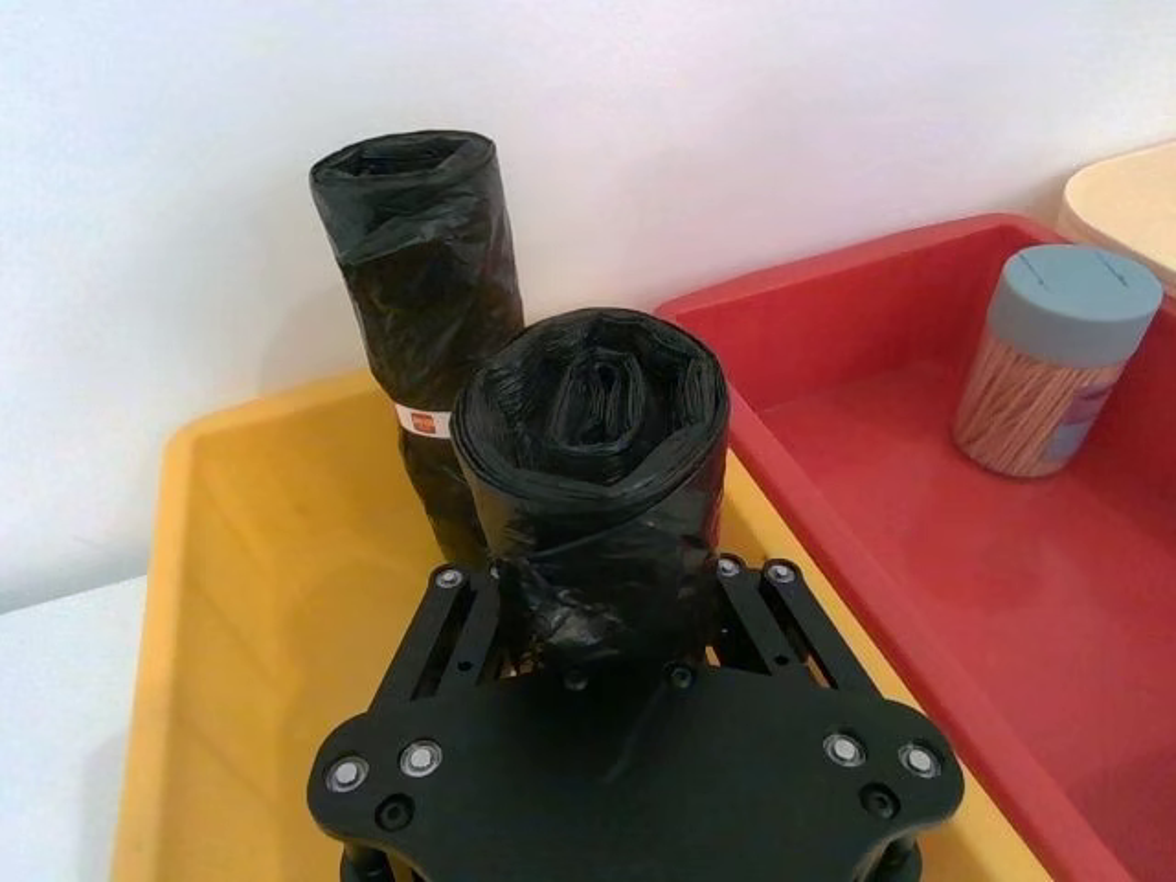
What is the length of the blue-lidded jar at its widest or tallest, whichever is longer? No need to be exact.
approximately 4 inches

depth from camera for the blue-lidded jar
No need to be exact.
approximately 10 inches

